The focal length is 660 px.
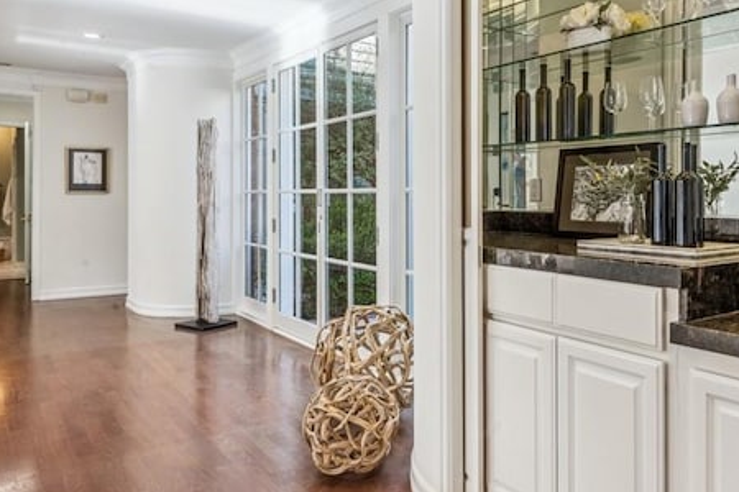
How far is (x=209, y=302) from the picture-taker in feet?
19.2

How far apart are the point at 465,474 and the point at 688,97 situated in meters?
1.50

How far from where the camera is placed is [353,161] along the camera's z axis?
14.7 ft

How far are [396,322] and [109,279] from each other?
17.9 ft

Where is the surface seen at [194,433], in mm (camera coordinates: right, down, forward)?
(-825, 890, 3258)

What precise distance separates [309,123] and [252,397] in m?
2.18

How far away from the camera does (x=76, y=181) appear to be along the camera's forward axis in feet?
25.0

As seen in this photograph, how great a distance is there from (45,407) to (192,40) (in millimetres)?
3299

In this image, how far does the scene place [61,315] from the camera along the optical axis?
650 cm

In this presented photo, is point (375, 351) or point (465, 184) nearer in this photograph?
point (465, 184)

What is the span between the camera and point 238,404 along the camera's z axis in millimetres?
3693

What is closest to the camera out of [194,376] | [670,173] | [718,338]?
[718,338]

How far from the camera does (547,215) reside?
2.77m

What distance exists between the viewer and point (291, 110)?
5.33m

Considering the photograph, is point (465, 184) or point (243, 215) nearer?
point (465, 184)

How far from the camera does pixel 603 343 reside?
183 cm

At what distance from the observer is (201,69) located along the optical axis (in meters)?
6.33

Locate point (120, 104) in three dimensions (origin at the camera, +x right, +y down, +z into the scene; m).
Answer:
(-2.85, -1.64, 7.76)

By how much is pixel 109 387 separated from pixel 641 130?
3.29 metres

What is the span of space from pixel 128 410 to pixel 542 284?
253 centimetres

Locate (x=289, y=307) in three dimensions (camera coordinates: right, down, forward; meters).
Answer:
(-0.63, 0.49, 5.41)

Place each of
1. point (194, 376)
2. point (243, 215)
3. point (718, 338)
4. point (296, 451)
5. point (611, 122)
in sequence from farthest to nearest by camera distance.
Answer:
point (243, 215)
point (194, 376)
point (296, 451)
point (611, 122)
point (718, 338)
